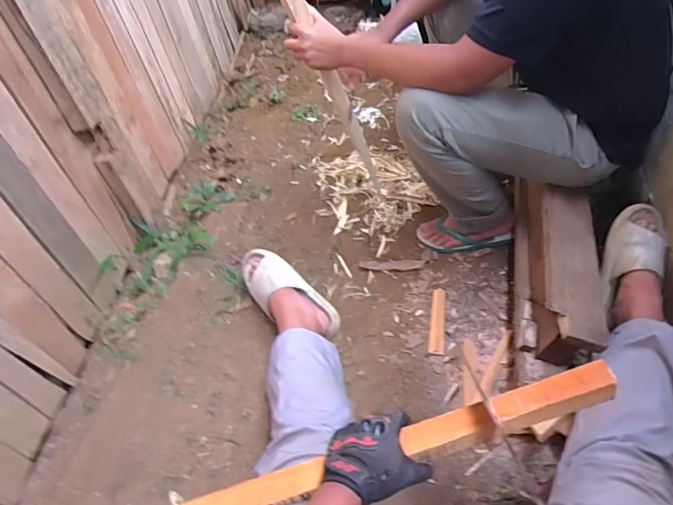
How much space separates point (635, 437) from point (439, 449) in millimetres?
304

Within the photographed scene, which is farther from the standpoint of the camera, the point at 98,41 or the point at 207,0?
the point at 207,0

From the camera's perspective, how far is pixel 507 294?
1155 millimetres

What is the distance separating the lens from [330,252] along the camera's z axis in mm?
1325

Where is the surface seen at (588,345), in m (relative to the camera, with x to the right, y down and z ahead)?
(0.452, 0.166, 0.806)

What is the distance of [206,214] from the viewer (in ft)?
4.924

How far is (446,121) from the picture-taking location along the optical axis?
91.7 cm

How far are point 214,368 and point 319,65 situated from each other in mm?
724

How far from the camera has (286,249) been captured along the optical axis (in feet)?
4.532

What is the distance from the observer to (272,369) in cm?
97.3

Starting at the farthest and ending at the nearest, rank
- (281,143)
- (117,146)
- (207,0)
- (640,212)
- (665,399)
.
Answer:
(207,0) > (281,143) > (117,146) > (640,212) > (665,399)

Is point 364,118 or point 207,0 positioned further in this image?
point 207,0

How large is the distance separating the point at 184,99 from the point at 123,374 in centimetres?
103.4

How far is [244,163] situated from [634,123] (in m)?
1.161

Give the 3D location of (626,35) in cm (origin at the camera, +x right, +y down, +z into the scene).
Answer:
(55.1, -41.2, 85.2)

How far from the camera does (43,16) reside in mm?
1091

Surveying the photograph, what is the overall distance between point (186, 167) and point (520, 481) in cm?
141.8

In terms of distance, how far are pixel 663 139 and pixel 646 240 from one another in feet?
0.926

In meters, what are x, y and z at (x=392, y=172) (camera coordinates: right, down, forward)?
(0.172, -0.239, 1.422)

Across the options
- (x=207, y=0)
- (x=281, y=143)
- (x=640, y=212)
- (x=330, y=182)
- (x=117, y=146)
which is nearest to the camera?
(x=640, y=212)

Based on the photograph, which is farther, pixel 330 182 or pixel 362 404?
pixel 330 182

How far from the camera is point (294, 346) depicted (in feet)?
3.235

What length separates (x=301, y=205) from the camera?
57.31 inches
